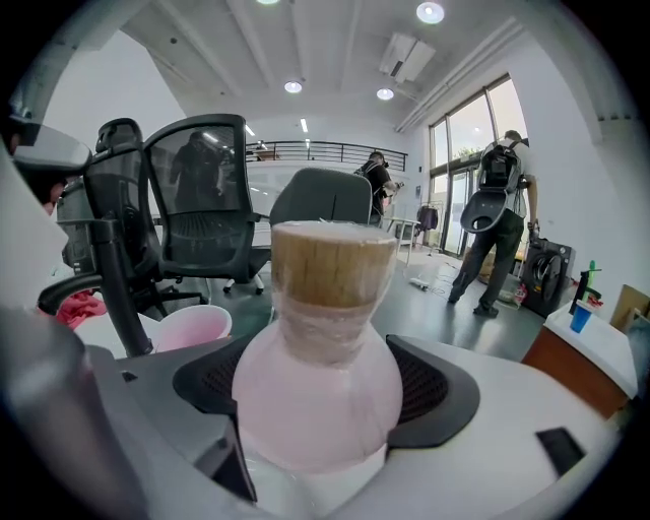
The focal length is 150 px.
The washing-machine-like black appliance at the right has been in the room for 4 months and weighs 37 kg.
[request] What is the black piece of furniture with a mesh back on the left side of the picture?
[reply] An office chair
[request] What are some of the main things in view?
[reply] Office chairs, people, a wrapped pink container, a pink bin, windows, ceiling lights
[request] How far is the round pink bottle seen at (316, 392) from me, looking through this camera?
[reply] approx. 5.9 centimetres
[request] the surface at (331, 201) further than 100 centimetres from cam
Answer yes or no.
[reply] no
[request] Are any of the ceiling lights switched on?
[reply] Yes, they are lit.
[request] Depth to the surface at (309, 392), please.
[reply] approx. 5.9 centimetres
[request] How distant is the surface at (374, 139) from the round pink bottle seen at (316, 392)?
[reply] approx. 631.4 centimetres
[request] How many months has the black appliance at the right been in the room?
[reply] It has been in the room for 4 months.
